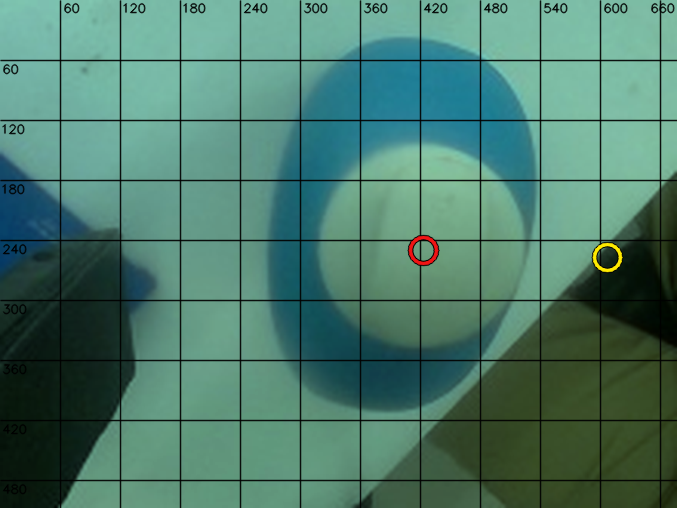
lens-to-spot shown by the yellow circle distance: 58 centimeters.
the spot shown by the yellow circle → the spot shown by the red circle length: 53 centimeters.
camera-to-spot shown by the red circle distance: 10 centimeters.
